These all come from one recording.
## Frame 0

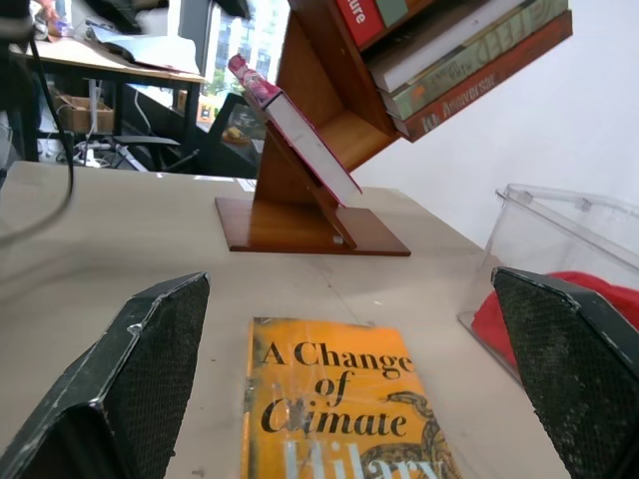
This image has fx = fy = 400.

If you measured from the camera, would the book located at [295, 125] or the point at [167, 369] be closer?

the point at [167, 369]

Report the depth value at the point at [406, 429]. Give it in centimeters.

30 centimetres

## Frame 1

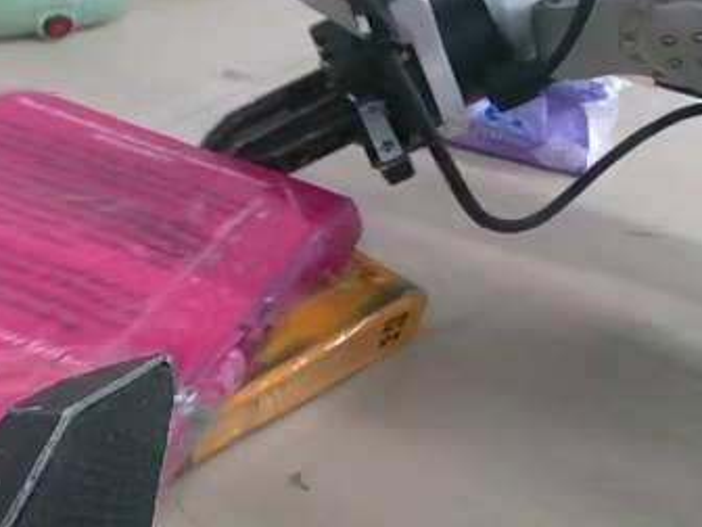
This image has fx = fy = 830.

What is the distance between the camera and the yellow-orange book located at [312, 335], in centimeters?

30 centimetres

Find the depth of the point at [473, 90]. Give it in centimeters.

33 centimetres

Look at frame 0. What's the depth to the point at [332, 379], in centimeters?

33 centimetres

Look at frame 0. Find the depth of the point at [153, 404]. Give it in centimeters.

7 centimetres

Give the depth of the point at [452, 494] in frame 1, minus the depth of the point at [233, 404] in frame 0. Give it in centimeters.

-6 centimetres

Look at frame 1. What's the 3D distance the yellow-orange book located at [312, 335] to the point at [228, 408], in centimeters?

5 centimetres

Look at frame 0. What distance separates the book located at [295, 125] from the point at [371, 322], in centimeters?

24 centimetres

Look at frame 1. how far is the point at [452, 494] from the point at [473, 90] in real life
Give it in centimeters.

16 centimetres

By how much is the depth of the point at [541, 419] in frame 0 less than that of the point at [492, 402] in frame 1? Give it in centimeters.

23 centimetres

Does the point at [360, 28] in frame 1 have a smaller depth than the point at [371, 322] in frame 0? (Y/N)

Y

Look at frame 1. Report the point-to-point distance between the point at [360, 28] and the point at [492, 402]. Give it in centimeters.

14 centimetres

